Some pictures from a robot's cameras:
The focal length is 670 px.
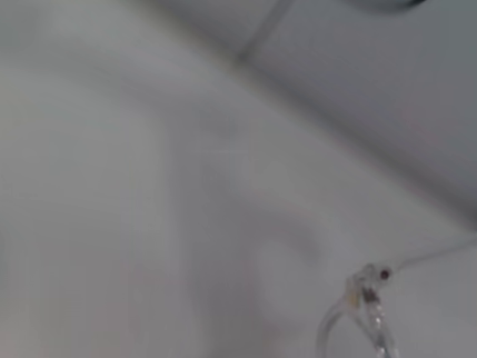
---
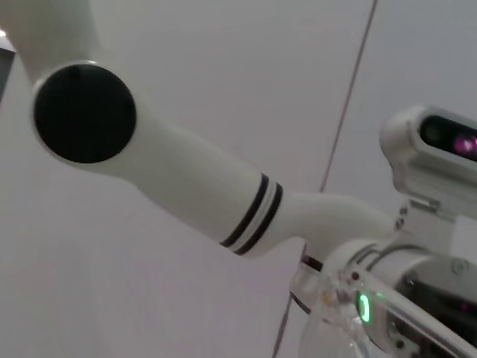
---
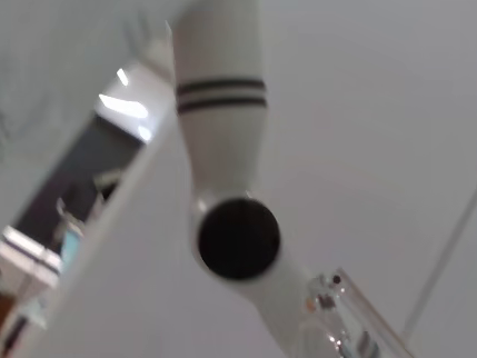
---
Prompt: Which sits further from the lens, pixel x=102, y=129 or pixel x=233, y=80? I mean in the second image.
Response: Pixel x=233, y=80.

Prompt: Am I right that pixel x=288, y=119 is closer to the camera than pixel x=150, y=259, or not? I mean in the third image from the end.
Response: No.

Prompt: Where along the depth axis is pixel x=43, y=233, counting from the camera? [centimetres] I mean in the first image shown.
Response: 34.2 cm.

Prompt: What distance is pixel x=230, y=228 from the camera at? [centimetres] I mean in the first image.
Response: 44.3 cm.

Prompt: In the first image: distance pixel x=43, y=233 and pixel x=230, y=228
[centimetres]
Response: 13.6 cm.

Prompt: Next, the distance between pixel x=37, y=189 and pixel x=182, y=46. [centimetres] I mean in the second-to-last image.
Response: 21.6 cm.

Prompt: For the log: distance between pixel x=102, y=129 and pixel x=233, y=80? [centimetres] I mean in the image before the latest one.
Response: 34.3 cm.

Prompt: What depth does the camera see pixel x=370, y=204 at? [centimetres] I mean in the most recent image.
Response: 79.7 cm.

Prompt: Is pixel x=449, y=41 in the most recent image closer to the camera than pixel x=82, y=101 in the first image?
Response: No.

